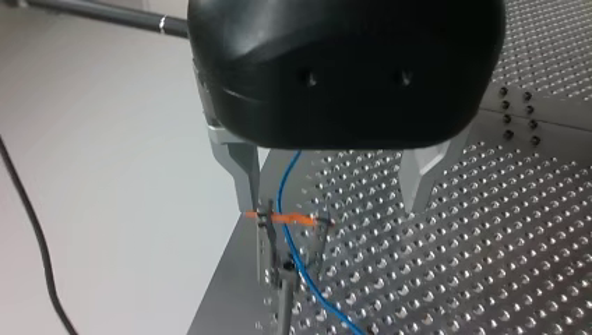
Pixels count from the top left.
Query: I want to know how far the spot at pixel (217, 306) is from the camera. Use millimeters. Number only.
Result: 326
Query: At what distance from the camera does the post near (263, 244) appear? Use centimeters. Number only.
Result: 19.9
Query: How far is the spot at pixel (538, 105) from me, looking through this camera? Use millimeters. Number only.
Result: 539
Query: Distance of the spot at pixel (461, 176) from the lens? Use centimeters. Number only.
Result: 44.5
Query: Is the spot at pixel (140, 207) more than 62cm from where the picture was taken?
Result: no
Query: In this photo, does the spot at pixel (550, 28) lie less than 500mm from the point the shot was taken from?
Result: no
